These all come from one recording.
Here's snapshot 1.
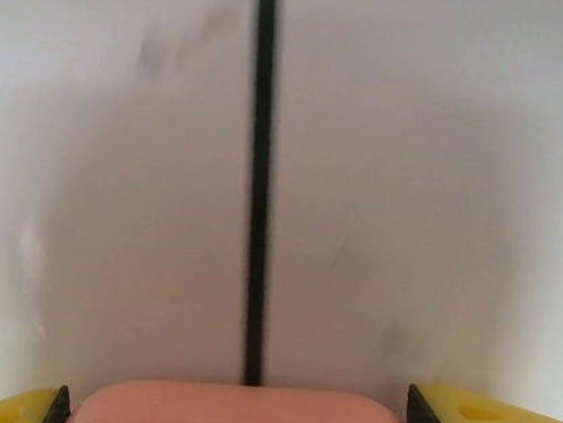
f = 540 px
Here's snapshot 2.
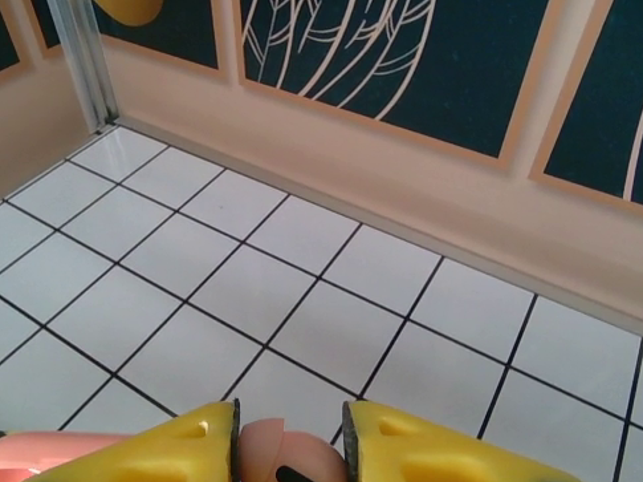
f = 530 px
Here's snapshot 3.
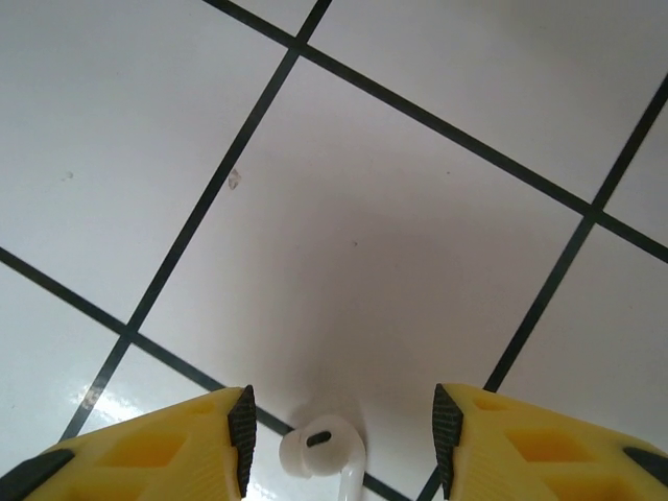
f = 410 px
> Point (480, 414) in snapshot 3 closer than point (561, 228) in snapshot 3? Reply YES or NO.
YES
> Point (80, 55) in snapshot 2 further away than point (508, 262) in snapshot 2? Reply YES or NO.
YES
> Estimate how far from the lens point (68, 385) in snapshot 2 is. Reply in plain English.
The camera sees point (68, 385) in snapshot 2 at a depth of 45.5 centimetres.
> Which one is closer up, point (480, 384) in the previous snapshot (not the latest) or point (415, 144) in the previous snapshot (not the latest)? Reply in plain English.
In the comparison between point (480, 384) in the previous snapshot (not the latest) and point (415, 144) in the previous snapshot (not the latest), the closer to the camera is point (480, 384) in the previous snapshot (not the latest).
